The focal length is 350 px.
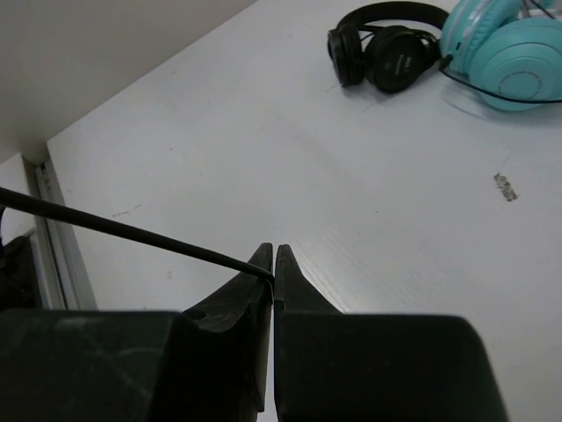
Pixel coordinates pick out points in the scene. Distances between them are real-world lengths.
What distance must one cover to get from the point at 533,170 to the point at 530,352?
16.3 cm

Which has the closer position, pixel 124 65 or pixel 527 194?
pixel 527 194

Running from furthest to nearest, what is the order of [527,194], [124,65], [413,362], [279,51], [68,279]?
[124,65]
[279,51]
[68,279]
[527,194]
[413,362]

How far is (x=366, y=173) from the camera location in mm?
360

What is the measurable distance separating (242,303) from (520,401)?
0.804 feet

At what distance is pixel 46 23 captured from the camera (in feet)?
1.533

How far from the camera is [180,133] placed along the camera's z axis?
1.580ft

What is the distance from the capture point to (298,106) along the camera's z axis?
444 millimetres

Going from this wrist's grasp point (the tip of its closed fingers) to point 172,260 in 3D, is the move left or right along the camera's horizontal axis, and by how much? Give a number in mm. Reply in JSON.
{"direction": "left", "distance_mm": 119}

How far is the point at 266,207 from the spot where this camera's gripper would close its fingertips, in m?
0.225

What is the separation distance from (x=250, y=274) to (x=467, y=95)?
1.224 feet

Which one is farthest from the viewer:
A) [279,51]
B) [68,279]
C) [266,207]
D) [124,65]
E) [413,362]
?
[124,65]

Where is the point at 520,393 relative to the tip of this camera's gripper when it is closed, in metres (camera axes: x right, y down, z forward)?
(0.162, 0.106, 0.081)

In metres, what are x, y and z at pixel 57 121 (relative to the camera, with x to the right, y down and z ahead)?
(-0.378, -0.142, 0.557)

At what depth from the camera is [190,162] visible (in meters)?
0.444

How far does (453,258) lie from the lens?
290 mm

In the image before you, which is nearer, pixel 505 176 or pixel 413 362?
pixel 413 362

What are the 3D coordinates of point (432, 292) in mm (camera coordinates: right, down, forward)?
(117, 68, 280)

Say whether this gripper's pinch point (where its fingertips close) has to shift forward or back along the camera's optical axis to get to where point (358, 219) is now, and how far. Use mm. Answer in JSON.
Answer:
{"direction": "forward", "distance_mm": 185}

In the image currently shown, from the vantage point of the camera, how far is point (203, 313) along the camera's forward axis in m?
0.075

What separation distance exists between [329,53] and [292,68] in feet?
0.216

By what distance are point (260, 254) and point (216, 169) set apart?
0.313 m

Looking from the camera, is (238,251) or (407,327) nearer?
(407,327)

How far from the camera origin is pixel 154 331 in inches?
1.27

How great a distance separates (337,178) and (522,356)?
21.8cm

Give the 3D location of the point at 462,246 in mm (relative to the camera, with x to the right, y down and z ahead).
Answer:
(148, 33, 293)

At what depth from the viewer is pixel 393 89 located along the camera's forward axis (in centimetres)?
40.1
